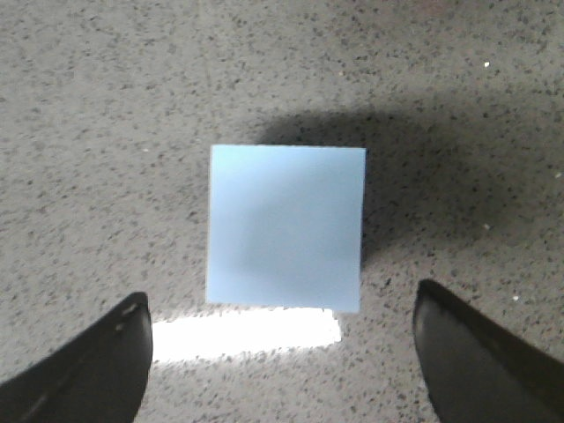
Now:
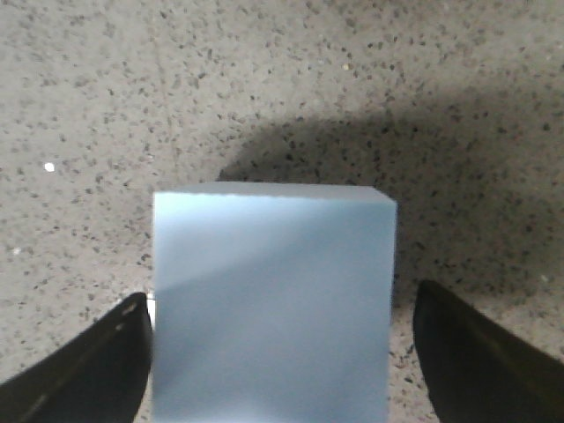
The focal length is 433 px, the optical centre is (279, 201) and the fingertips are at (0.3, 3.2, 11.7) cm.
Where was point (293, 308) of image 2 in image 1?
[299, 219]
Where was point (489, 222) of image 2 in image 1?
[445, 185]
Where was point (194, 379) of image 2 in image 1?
[234, 264]
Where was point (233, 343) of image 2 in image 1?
[260, 240]
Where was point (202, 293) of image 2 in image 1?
[241, 209]
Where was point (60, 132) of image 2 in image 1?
[133, 122]
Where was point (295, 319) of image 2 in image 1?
[300, 226]
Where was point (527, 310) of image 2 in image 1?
[474, 251]
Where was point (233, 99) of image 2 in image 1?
[259, 97]
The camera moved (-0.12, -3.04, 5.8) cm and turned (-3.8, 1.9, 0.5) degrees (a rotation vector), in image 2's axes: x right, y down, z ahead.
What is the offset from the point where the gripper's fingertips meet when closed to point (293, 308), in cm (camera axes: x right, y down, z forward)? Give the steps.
Same point in image 1: (299, 219)
Lens distortion: small
Corrected for the turn = (299, 219) rotated by (3.8, -1.9, -0.5) degrees = (285, 190)
Shift in y = 190 - 308 = -118 px
Pixels from centre = 190 - 201 = -11 px
Depth = (focal length * move down - pixels from centre * move ahead) / shift = (433 * (-3.04) - (-11) * 5.8) / (-118) = (-1316.32 - (-63.8)) / (-118) = -1252.52 / (-118) = 10.6 cm
Right of the camera = (x - centre x) * depth / focal length = (293 - 279) * 10.6 / 433 = 0.3 cm
Down from the camera = (y - centre y) * depth / focal length = (308 - 201) * 10.6 / 433 = 2.6 cm
From the fingertips = (right, down, depth) - fingertips = (0.3, 2.6, 10.6) - (0.3, 3.2, 11.7) = (0.0, -0.6, -1.1) cm
Between the fingers? yes
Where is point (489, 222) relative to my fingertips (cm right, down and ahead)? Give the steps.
Same point in image 1: (445, 185)
Lens distortion: small
Corrected for the turn = (445, 185) rotated by (3.8, -1.9, -0.5) degrees = (429, 155)
Shift in y = 155 - 222 = -67 px
Pixels from centre = 155 - 201 = -46 px
Depth = (focal length * move down - pixels from centre * move ahead) / shift = (433 * (-3.04) - (-46) * 5.8) / (-67) = (-1316.32 - (-266.8)) / (-67) = -1049.52 / (-67) = 15.7 cm
Right of the camera = (x - centre x) * depth / focal length = (489 - 279) * 15.7 / 433 = 7.6 cm
Down from the camera = (y - centre y) * depth / focal length = (222 - 201) * 15.7 / 433 = 0.8 cm
From the fingertips = (right, down, depth) - fingertips = (7.6, 0.8, 15.7) - (0.3, 3.2, 11.7) = (7.3, -2.4, 4.0) cm
Between the fingers? no
